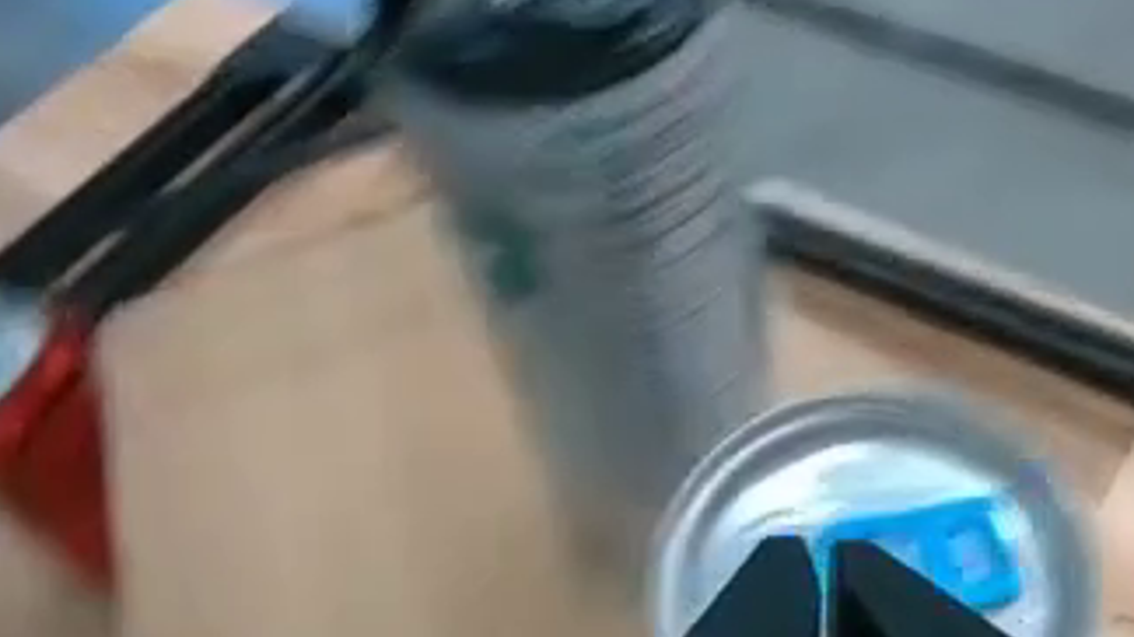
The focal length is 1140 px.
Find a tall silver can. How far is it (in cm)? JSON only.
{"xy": [554, 85], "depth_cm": 16.0}
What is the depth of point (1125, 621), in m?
0.42
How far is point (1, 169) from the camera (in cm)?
62.5
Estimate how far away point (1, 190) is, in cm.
61.4
